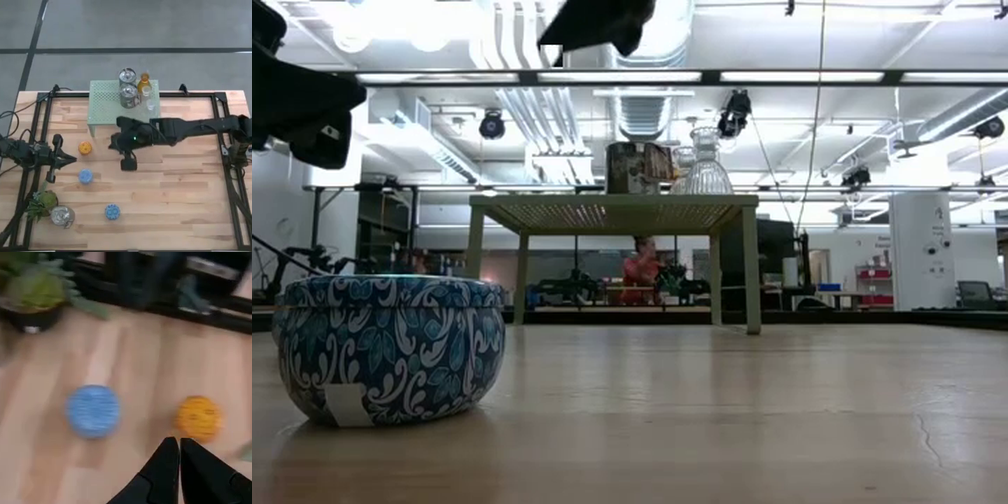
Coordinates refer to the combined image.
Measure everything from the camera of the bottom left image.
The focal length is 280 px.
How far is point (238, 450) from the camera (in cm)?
38.7
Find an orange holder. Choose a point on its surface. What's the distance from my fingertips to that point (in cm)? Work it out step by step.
Where the fingertips would meet: pixel (185, 453), depth ≈ 10.9 cm
Orange holder: pixel (198, 417), depth ≈ 35.2 cm
Ahead = object depth − fingertip depth = 35.2 − 10.9 = 24.3 cm
Right of the fingertips ≈ 4.0 cm
Down from the fingertips ≈ -0.4 cm
Straight-line distance = √(ahead² + right² + down²) = √(24.3² + 4.0² + (-0.4)²) = 24.6 cm
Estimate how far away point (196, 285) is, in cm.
27.5
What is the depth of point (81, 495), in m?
0.32
